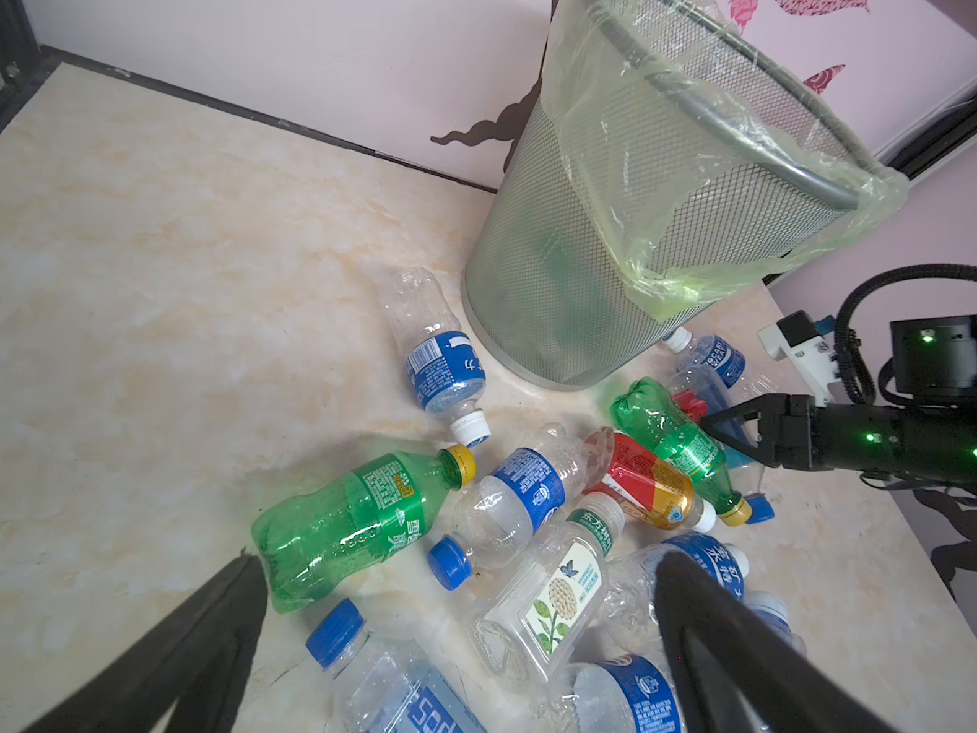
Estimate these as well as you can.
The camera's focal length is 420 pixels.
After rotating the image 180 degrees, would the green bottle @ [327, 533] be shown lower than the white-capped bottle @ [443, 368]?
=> no
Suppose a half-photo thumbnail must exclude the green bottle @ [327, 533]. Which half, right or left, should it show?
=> right
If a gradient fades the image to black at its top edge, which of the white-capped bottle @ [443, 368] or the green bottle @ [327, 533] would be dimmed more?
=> the white-capped bottle
